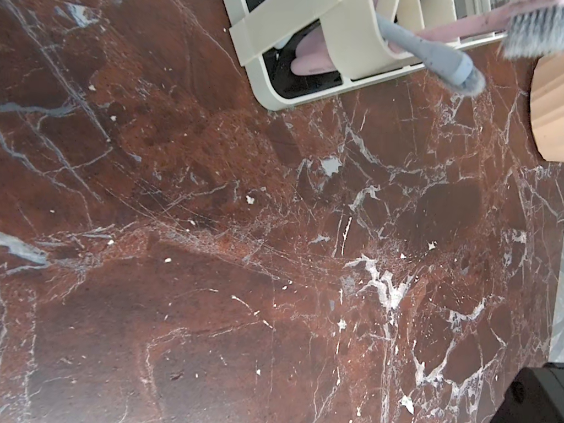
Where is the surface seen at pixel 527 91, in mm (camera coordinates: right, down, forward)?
(364, -167, 512)

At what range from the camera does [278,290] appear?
273mm

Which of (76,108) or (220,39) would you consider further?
(220,39)

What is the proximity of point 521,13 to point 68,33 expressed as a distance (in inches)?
8.11

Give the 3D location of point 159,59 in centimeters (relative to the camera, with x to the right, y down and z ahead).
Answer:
(-6.6, -8.0, 23.6)

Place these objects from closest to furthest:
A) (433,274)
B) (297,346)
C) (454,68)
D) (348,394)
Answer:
(454,68), (297,346), (348,394), (433,274)

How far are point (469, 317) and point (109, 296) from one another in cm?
39.2

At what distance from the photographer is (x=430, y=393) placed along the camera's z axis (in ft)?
1.222

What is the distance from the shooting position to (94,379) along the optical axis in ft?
0.690

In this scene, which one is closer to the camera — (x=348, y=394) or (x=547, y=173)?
(x=348, y=394)

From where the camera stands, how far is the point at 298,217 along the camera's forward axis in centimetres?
28.5

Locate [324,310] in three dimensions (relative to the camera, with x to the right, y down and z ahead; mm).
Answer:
(36, 76, 296)

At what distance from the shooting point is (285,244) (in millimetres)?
277

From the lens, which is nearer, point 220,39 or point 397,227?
point 220,39

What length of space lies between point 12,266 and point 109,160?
65mm

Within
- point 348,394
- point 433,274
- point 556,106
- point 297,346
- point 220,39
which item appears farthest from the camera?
point 556,106

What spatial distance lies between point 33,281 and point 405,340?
29.9 centimetres

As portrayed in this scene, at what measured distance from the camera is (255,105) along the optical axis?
0.268m

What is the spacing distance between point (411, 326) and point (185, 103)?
0.912ft

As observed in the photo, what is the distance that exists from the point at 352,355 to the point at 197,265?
0.159 meters

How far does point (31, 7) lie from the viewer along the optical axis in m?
0.206

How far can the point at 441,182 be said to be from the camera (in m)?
0.389

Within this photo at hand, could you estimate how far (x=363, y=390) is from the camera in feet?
1.042
